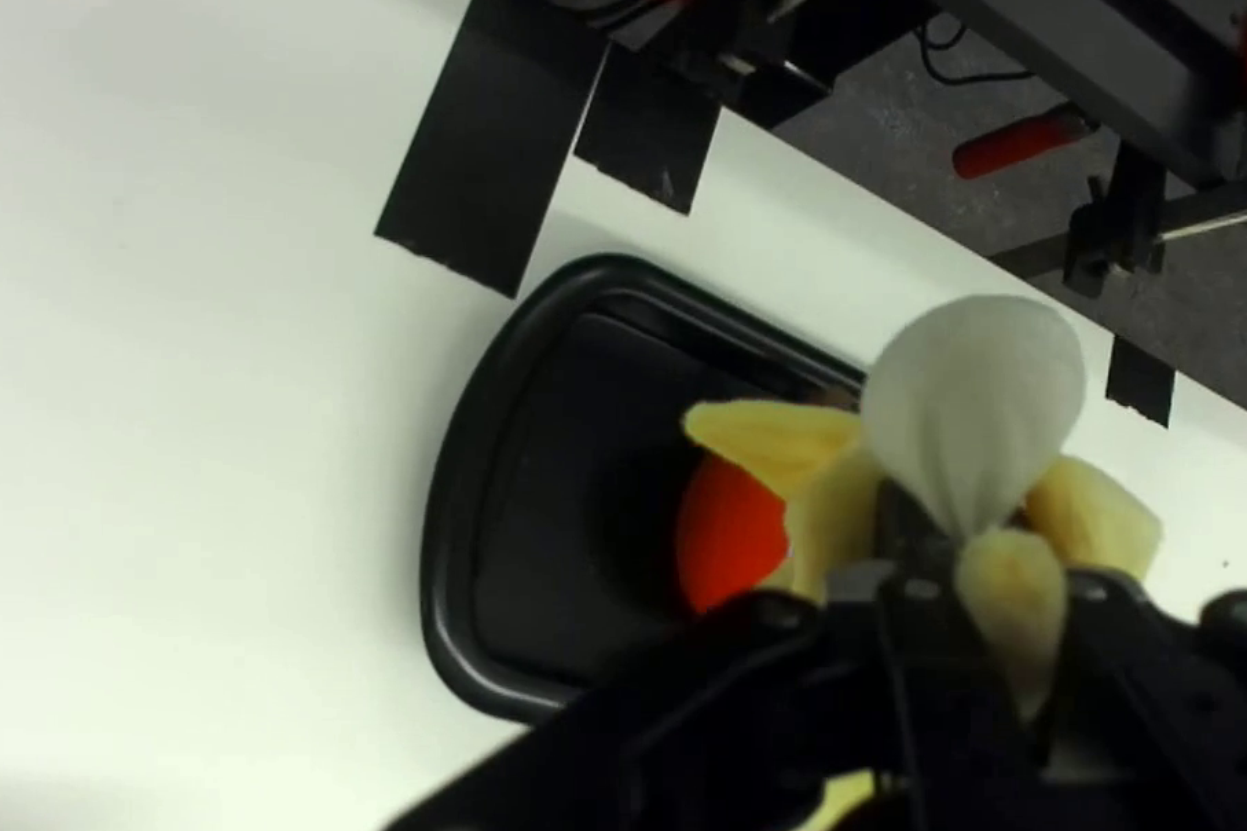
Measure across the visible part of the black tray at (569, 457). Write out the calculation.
True size: about 15.6 cm
Opposite edges: (441, 676), (723, 301)
Size in the image = sqrt((723 - 441)^2 + (676 - 301)^2) = 469 px
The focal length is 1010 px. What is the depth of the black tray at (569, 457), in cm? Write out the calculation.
Distance from the camera = focal length * true size / size in the image = 1010 * 15.6 / 469 = 33.6 cm
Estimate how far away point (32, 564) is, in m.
0.27
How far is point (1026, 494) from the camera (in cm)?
15.5
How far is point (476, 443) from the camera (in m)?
0.31
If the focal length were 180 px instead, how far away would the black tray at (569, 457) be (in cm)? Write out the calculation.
Distance from the camera = focal length * true size / size in the image = 180 * 15.6 / 469 = 6.0 cm
